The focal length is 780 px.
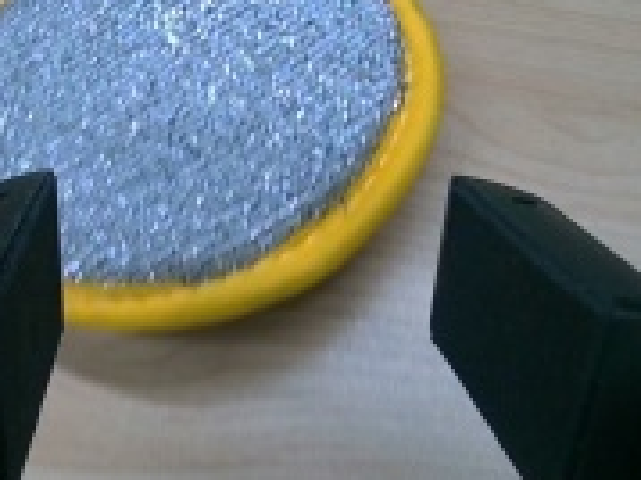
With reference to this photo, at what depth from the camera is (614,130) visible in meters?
0.20

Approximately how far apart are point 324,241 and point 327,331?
0.98 inches

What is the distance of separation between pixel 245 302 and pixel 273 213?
0.02 m

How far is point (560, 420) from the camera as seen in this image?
8.5 cm

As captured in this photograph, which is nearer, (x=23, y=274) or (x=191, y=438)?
(x=23, y=274)

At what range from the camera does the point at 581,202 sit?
0.19 meters

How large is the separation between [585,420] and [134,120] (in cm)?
11.2

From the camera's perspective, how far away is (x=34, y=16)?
18.0cm

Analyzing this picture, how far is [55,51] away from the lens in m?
0.17

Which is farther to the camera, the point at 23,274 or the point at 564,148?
the point at 564,148

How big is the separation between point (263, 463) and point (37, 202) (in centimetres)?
8.7

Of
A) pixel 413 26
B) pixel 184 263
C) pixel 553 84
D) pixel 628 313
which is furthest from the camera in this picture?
pixel 553 84

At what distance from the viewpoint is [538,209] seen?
0.10 m

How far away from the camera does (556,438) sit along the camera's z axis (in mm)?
85

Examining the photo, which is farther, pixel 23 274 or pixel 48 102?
pixel 48 102

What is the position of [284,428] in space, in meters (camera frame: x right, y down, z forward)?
(-0.008, 0.039, 0.164)

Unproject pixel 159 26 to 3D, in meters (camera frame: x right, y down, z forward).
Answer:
(-0.037, -0.049, 0.174)

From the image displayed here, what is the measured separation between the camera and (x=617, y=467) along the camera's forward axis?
3.30 inches

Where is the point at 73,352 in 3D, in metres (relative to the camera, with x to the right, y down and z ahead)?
(-0.056, 0.026, 0.171)

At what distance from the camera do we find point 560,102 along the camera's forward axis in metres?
0.20

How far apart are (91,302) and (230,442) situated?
4.1 cm

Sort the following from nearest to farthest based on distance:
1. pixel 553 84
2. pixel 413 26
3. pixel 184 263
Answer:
pixel 184 263
pixel 413 26
pixel 553 84

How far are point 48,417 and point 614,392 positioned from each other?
0.12 m
